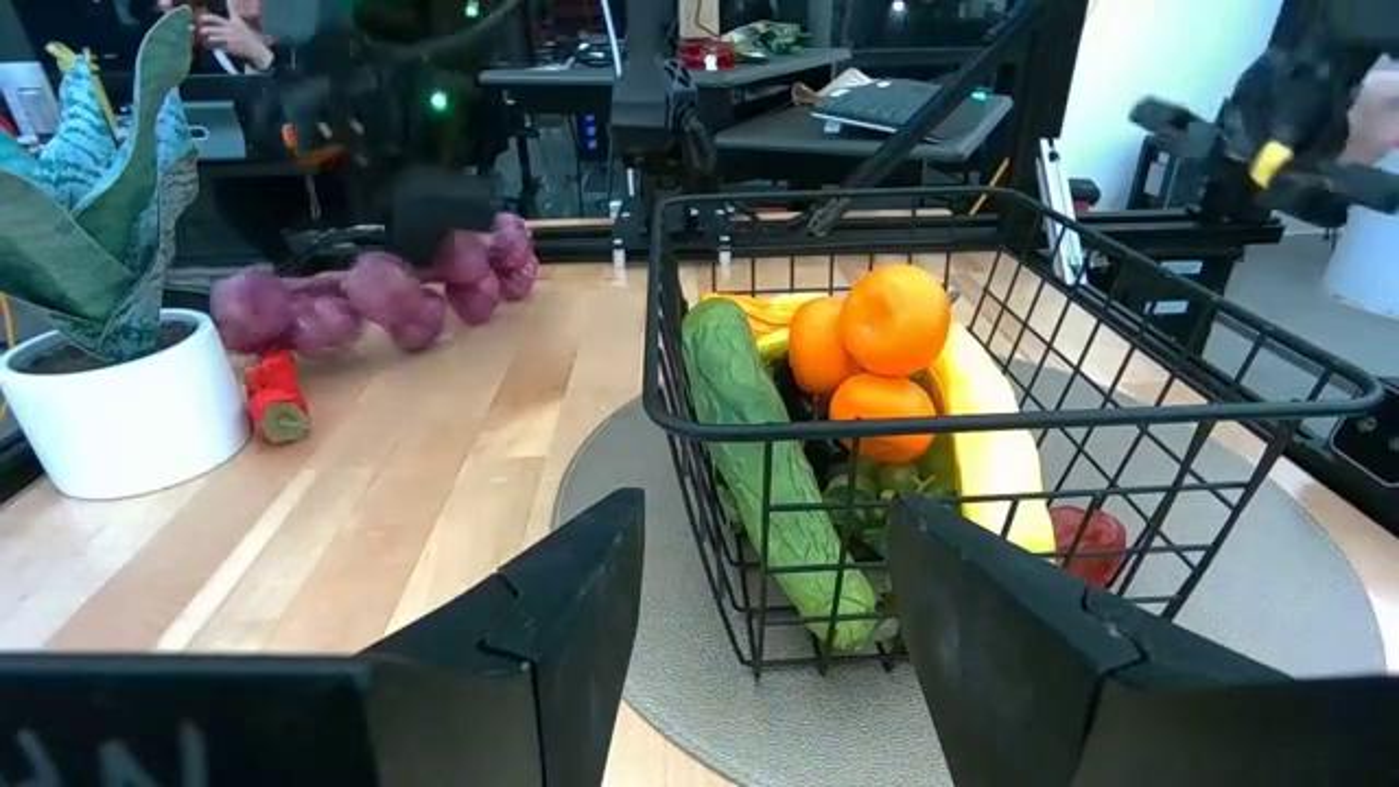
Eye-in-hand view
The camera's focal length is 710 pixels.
Question: open gripper how much for the fruit @ 897,315 in centimeters? A rough figure will do. Answer in JSON.
Answer: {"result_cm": 4}

Question: hey which is further back, the red pepper @ 278,407 or the fruit @ 897,315
Answer in JSON.
Answer: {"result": "red pepper"}

Question: Give the 3D distance separating the white pot @ 134,425 and the red pepper @ 278,407. Use centimeters. A rough figure will do. Answer in JSON.
Answer: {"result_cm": 7}

